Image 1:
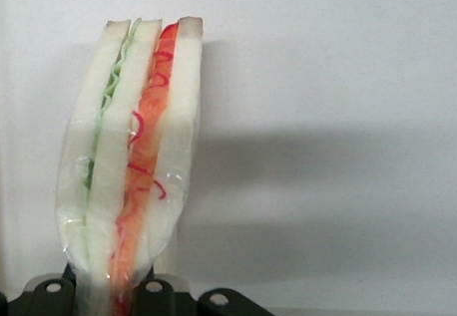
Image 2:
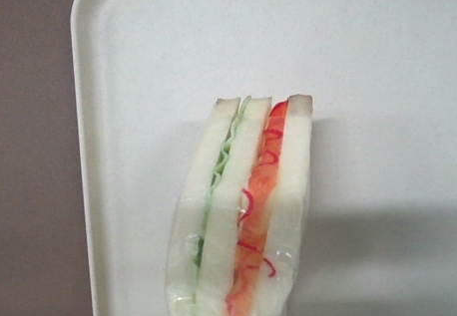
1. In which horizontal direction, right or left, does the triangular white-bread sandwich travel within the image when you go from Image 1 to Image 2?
right
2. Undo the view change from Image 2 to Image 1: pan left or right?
left
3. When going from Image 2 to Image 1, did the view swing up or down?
down
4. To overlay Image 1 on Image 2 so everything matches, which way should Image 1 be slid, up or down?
down
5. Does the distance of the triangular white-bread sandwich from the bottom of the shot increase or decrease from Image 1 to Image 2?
decrease
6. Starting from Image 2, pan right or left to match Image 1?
right
